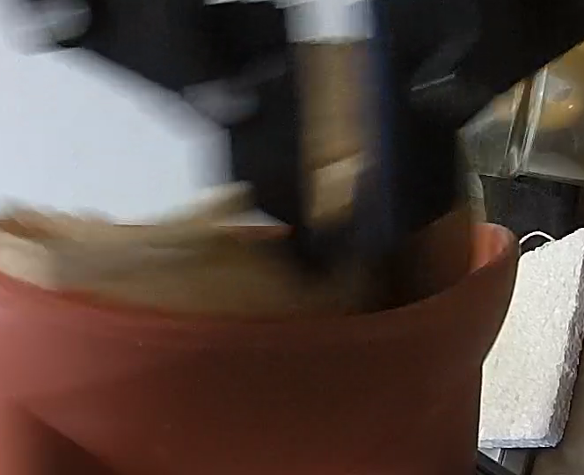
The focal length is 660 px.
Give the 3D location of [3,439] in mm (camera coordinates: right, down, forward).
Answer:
(-39, 27, 81)

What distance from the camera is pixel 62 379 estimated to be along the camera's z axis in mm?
78

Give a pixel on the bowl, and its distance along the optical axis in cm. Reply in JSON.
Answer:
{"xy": [195, 339], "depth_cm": 7.9}

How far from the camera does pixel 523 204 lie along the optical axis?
1.470ft

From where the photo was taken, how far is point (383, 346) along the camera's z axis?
85 millimetres

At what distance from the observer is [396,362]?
3.39 inches

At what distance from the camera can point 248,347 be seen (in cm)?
8.1

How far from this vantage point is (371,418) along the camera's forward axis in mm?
87

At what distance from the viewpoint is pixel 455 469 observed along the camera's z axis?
98mm

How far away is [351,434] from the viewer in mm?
88
